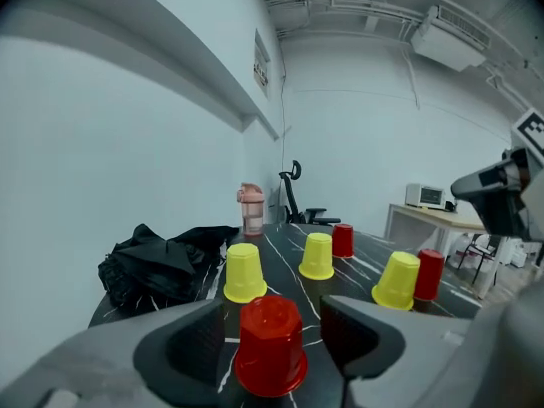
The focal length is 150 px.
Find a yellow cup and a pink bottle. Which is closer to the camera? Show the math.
Yellow cup: at (244, 284), depth ≈ 21.3 cm
Pink bottle: at (251, 197), depth ≈ 49.1 cm
Compare the depths: 21.3 < 49.1
Answer: yellow cup
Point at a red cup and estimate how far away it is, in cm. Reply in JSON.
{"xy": [273, 348], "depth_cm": 6.5}
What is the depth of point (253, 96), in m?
0.826
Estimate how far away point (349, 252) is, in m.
0.355
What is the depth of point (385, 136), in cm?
135.6
